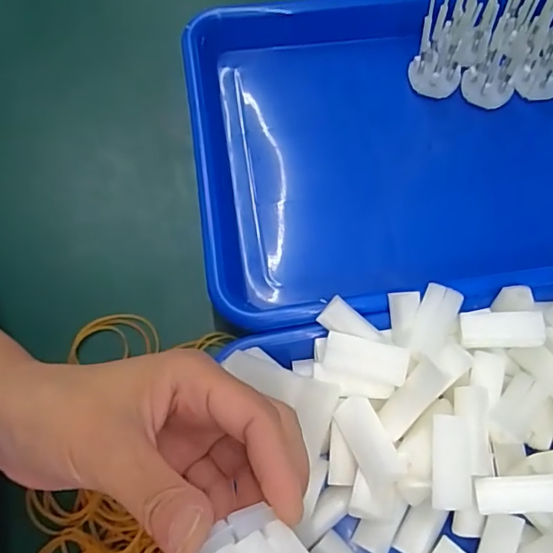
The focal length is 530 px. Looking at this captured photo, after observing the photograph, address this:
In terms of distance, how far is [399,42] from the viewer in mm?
418

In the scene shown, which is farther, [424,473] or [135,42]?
[135,42]

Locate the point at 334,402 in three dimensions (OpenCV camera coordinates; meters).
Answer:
(0.031, 0.067, 0.275)

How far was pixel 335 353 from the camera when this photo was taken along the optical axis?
282 mm

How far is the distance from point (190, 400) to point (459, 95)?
0.311 m

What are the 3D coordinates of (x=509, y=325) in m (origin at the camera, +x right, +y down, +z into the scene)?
(0.129, 0.027, 0.282)

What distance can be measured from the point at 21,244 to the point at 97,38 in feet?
0.584

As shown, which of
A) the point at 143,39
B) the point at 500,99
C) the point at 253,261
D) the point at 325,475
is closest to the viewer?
the point at 325,475

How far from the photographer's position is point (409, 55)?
0.414 meters

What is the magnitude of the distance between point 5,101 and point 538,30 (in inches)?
15.54

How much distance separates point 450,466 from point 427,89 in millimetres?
279

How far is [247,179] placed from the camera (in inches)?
14.77

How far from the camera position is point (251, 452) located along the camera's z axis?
0.203m

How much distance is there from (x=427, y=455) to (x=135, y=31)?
1.262 ft

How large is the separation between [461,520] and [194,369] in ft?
0.545

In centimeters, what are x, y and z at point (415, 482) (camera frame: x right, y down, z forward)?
(7.1, 10.4, 25.8)

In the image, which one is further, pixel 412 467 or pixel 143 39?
pixel 143 39

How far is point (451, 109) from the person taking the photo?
1.320 feet

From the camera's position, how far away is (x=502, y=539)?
10.29 inches

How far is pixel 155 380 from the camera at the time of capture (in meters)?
0.221

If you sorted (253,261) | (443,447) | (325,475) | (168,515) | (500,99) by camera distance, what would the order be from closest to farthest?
(168,515), (443,447), (325,475), (253,261), (500,99)

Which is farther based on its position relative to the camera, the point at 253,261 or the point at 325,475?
the point at 253,261

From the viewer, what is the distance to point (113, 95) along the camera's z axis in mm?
435
